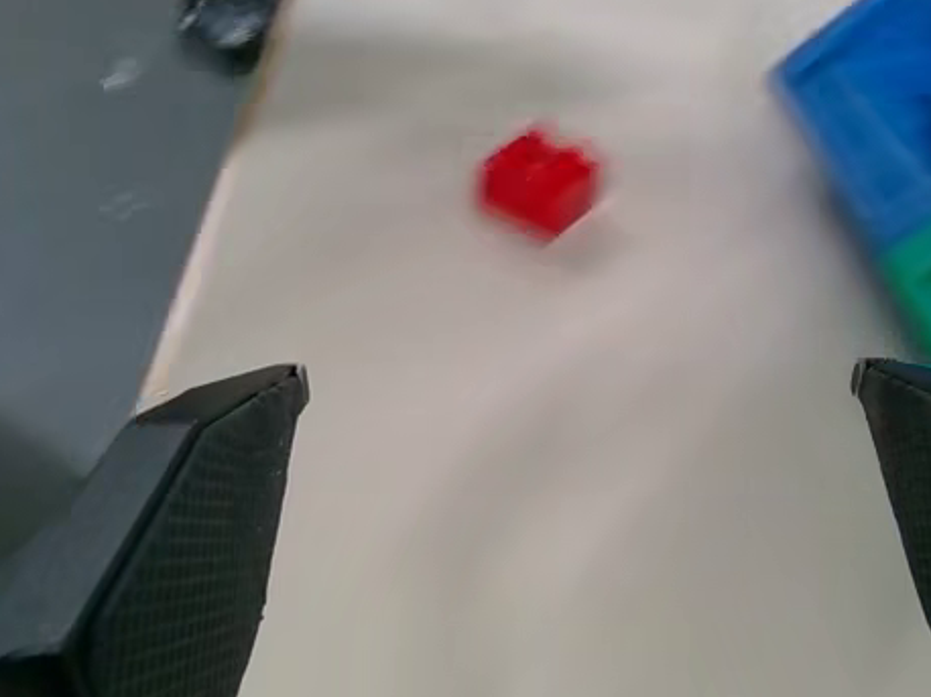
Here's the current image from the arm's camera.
A grasp on the block requires a jaw opening of about 38 mm.
The camera's distance to the block comes out to 264 mm.
